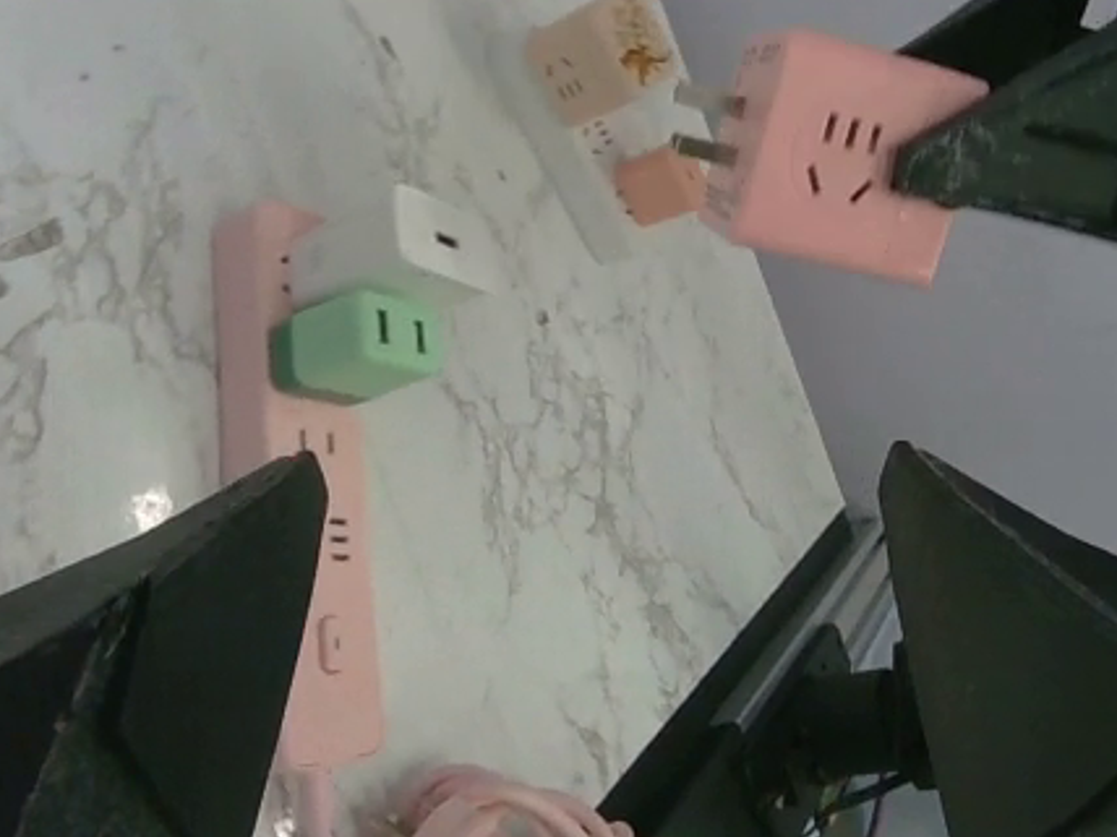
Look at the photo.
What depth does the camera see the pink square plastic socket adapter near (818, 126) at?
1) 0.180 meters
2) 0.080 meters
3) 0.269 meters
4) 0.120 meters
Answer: 3) 0.269 meters
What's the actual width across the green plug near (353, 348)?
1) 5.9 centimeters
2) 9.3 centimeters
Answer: 1) 5.9 centimeters
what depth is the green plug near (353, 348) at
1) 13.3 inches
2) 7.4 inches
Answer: 1) 13.3 inches
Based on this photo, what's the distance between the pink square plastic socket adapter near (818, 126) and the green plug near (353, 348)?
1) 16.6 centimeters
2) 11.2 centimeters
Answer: 1) 16.6 centimeters
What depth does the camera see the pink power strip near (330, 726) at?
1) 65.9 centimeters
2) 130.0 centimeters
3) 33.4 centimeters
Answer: 3) 33.4 centimeters
